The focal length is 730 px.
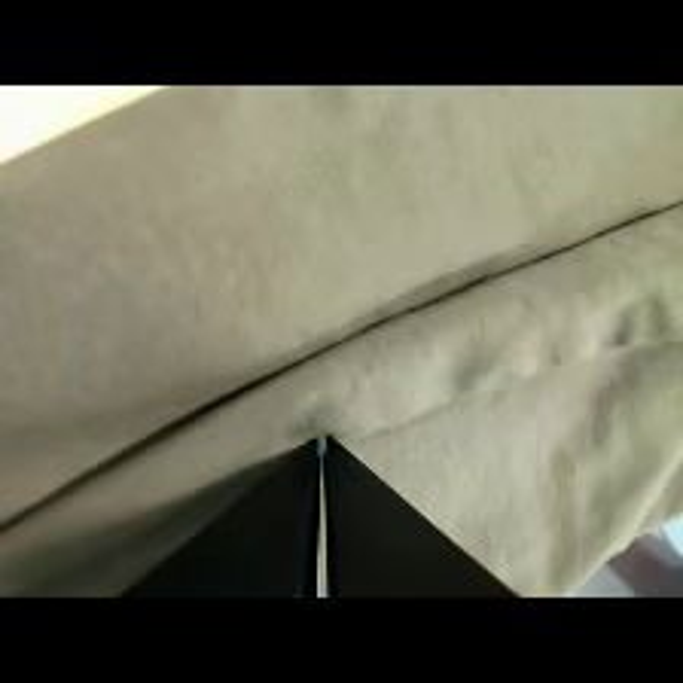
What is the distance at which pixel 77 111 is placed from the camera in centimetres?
11.8
